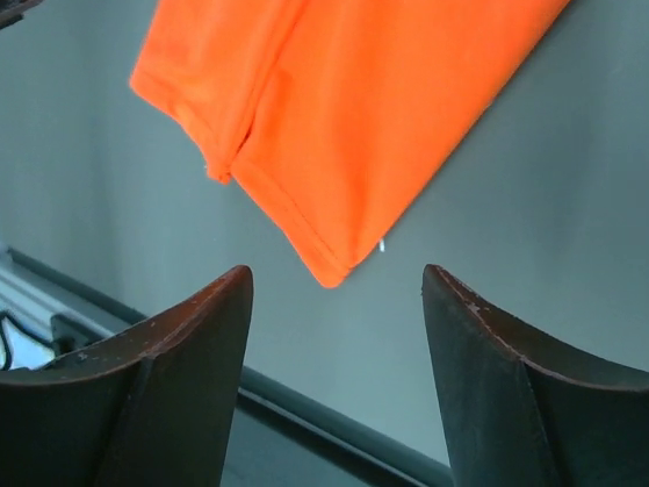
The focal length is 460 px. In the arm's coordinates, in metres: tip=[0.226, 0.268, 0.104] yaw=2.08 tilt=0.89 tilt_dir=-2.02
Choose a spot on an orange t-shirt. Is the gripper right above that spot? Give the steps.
Orange t-shirt: at (360, 80)
Spot straight below the gripper: (443, 228)
Error right in the picture ~ -0.041 m
Error up in the picture ~ 0.069 m
Picture right, in the arm's axes = (cos(yaw), sin(yaw)) = (cos(2.08), sin(2.08)) = (-0.487, 0.873)
Picture up, in the arm's axes = (-sin(yaw), cos(yaw)) = (-0.873, -0.487)
Move = error right * picture right + error up * picture up = -0.041 * (-0.487, 0.873) + 0.069 * (-0.873, -0.487) = (-0.040, -0.069) m
Goal = tip + move = (0.226, 0.268) + (-0.040, -0.069) = (0.186, 0.199) m
Length of the move = sqrt((-0.040)**2 + (-0.069)**2) = 0.080 m
Lined up (within 0.02 m)? 0.080 >= 0.02, so no
